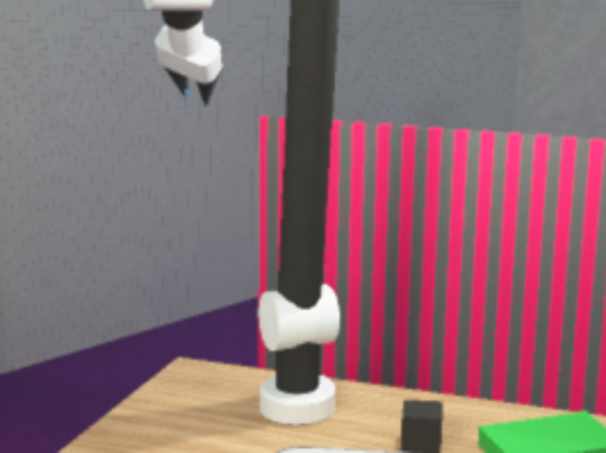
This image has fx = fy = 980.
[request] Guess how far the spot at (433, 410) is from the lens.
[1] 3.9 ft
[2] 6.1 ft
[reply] [1]
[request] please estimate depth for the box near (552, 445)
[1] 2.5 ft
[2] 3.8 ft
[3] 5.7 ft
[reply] [2]
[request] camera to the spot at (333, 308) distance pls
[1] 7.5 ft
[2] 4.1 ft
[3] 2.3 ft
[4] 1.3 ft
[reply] [2]
